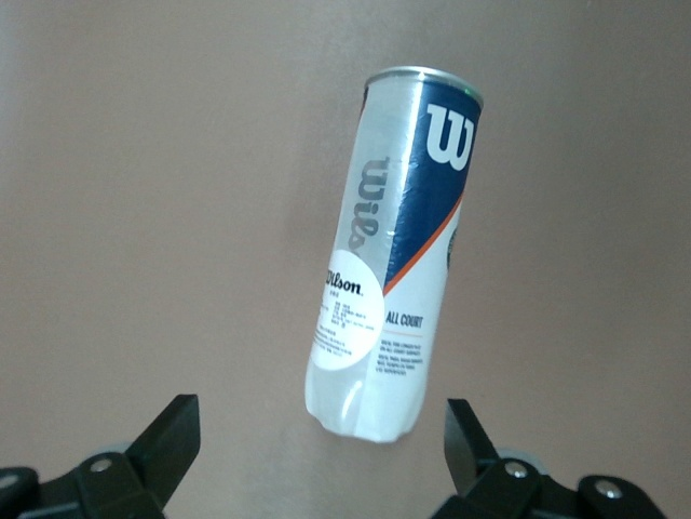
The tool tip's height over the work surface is 6 in.
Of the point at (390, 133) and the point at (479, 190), the point at (390, 133) is higher.
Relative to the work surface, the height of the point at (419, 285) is 3 in.
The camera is 12 in above the work surface.
